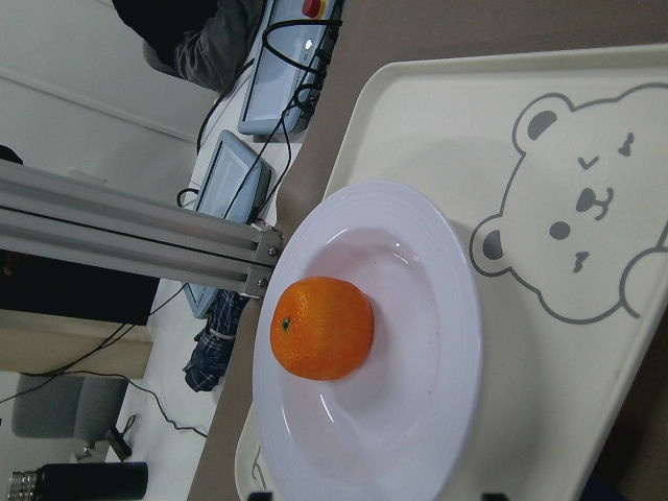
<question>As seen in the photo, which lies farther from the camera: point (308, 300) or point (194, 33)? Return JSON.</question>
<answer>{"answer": "point (194, 33)"}</answer>
